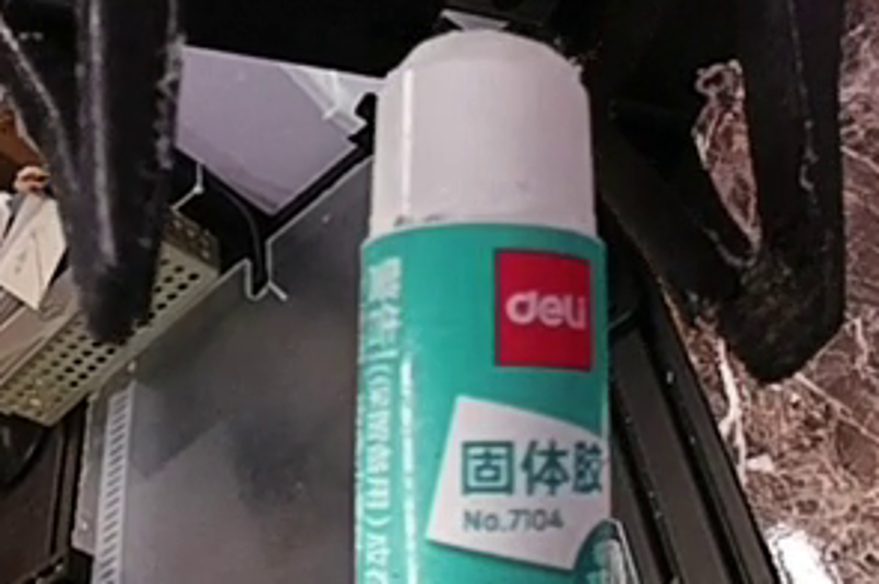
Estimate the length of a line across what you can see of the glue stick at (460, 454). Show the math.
True span ≈ 2.2 cm
Opposite edges: (359, 454), (609, 454)
Span in pixels = 609 − 359 = 250 px
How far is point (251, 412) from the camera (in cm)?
68.7
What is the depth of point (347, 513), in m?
0.564
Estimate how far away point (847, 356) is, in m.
0.417
